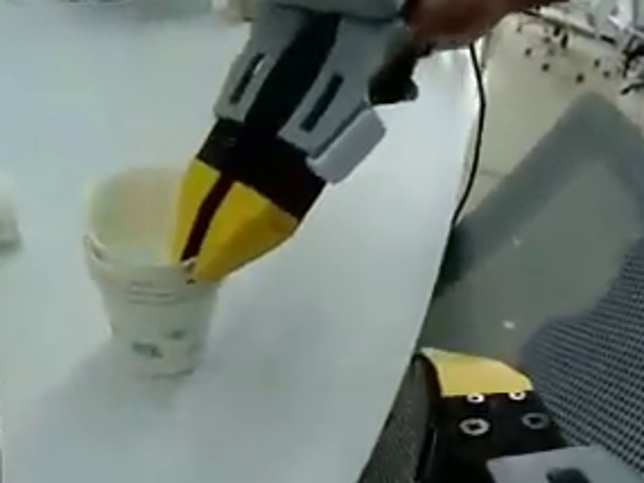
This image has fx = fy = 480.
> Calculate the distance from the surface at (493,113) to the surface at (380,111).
90 in
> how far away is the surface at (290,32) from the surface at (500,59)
149 in
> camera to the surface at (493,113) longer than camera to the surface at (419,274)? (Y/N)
Y
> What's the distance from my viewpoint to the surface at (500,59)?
136 in
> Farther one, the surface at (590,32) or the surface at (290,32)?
The surface at (590,32)
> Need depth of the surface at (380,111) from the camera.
23 in
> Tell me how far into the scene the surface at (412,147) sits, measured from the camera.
21 in
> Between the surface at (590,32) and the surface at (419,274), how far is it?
162 in
